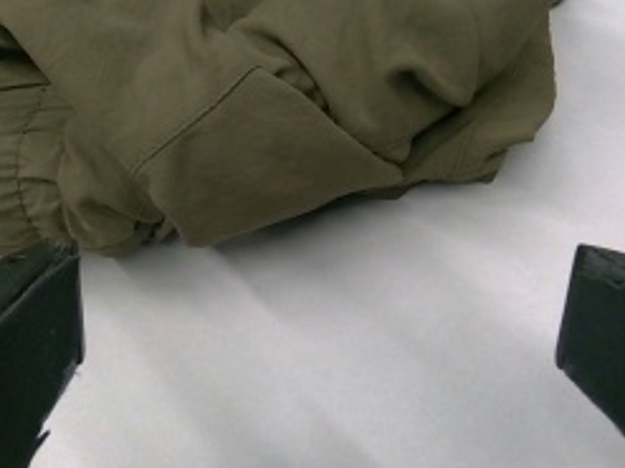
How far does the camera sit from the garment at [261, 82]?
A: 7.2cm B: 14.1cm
B
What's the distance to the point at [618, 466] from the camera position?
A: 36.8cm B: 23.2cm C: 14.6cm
C
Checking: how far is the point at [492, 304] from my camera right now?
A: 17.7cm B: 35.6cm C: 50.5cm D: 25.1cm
A
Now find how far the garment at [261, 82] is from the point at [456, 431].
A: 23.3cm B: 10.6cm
B
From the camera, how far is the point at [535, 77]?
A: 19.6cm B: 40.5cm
A
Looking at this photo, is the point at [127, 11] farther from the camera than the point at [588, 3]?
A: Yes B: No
B
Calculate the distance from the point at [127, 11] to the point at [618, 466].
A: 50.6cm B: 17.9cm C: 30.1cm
B
